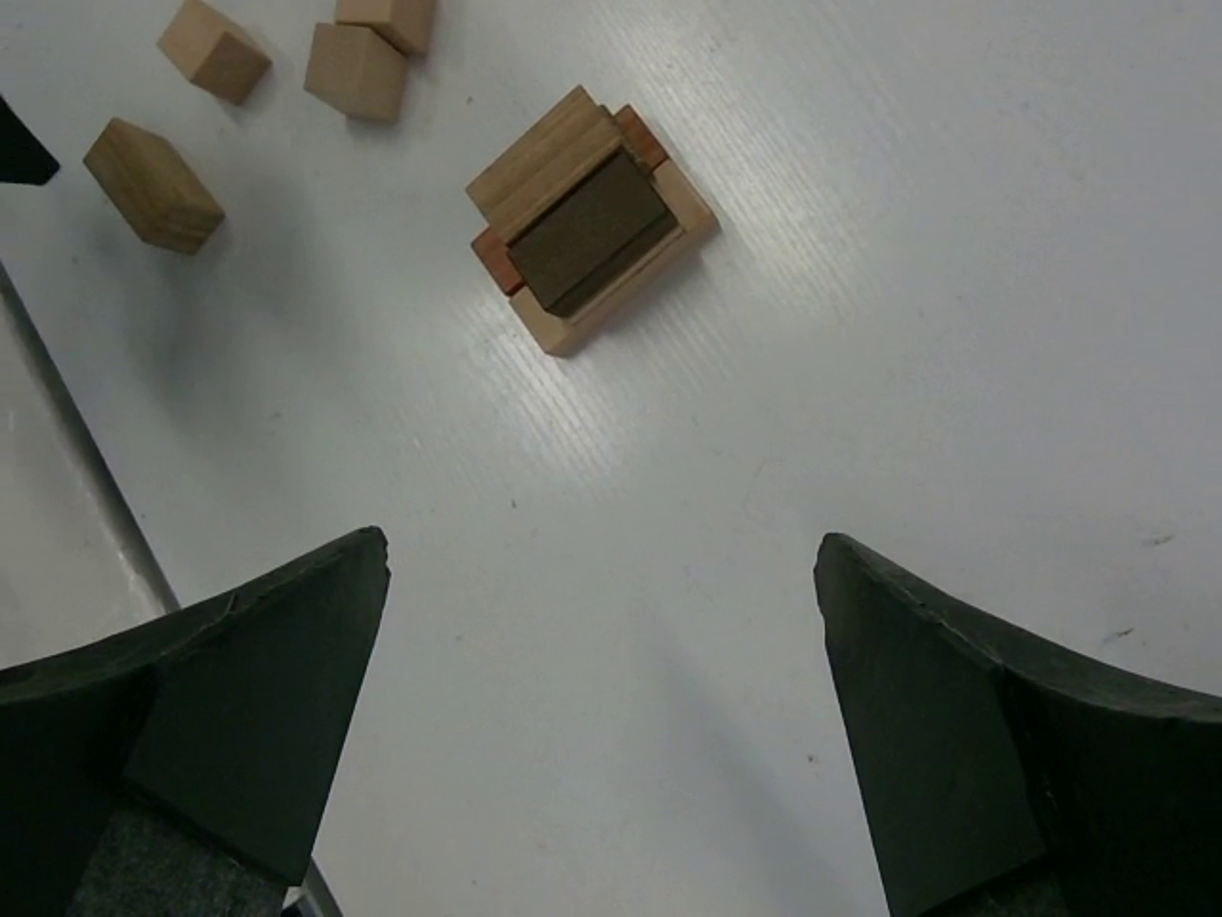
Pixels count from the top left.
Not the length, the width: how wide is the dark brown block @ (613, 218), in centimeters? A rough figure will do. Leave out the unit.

3

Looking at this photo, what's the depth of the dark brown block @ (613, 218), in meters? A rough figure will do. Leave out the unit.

0.27

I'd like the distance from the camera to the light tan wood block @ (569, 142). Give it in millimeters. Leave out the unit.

279

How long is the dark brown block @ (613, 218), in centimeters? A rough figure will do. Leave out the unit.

6

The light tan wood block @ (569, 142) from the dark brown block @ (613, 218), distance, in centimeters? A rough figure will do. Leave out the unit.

3

